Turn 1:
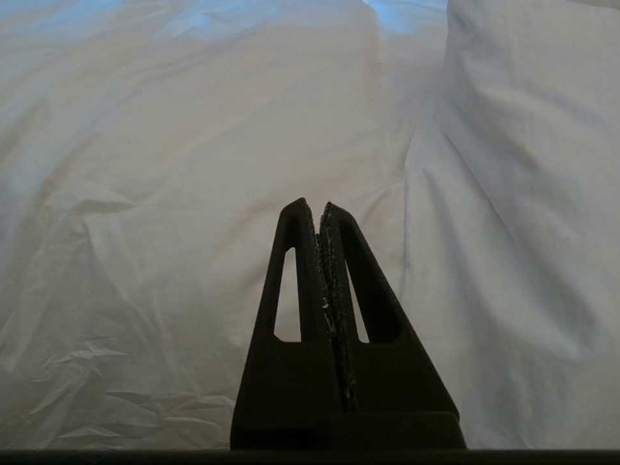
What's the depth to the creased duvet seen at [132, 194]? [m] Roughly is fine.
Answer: The depth is 0.35 m.
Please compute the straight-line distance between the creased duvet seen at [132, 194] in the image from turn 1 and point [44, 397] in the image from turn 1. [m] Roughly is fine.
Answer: Around 0.23 m.
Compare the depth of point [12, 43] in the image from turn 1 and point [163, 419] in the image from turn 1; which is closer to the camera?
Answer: The closer one is point [163, 419] in the image from turn 1.
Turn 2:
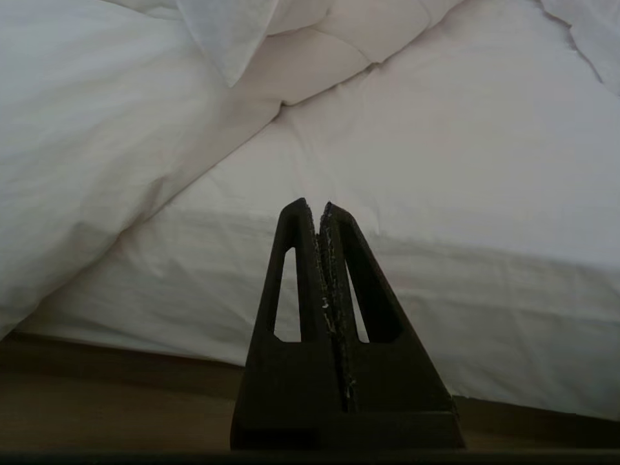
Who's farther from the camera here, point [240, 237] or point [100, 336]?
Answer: That's point [100, 336].
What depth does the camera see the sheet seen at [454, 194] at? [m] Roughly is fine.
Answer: Around 0.40 m.
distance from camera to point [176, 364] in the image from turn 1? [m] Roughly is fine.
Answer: About 0.34 m from the camera.
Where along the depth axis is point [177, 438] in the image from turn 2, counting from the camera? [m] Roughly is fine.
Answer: Roughly 0.77 m from the viewpoint.
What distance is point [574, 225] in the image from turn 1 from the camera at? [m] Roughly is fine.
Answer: Its depth is about 0.27 m.
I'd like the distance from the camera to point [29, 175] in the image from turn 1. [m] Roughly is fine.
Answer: The depth is 0.36 m.
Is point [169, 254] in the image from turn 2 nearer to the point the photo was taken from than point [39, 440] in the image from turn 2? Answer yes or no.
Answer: Yes
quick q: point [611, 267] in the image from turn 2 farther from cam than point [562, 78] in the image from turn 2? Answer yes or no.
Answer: No
